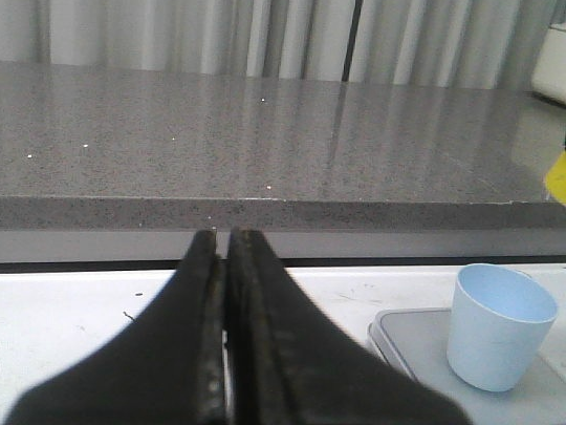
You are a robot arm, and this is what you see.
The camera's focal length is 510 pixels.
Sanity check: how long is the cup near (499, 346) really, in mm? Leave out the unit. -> 102
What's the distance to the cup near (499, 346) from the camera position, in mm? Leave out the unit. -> 405
